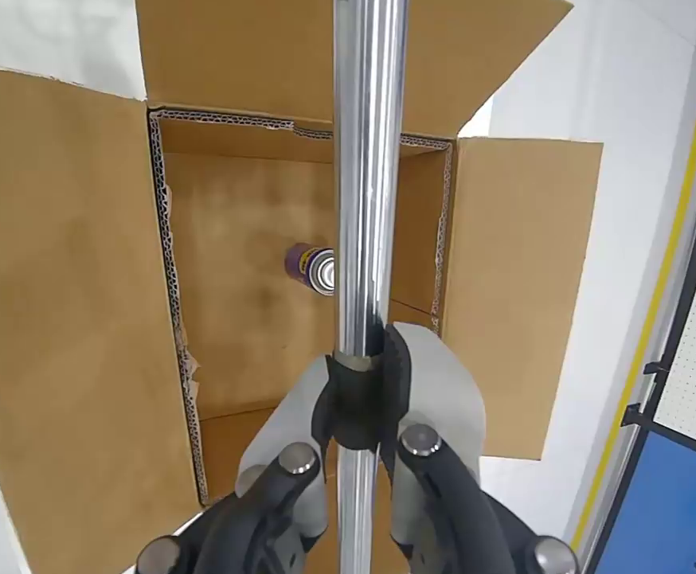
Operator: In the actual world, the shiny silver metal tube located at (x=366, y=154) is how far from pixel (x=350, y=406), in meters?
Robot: 0.076 meters
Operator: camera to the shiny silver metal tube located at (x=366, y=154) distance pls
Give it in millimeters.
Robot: 104 millimeters
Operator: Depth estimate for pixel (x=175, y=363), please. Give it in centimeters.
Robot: 27.6 centimeters
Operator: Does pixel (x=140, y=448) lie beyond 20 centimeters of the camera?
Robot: Yes
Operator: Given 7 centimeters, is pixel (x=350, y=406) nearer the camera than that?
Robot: No
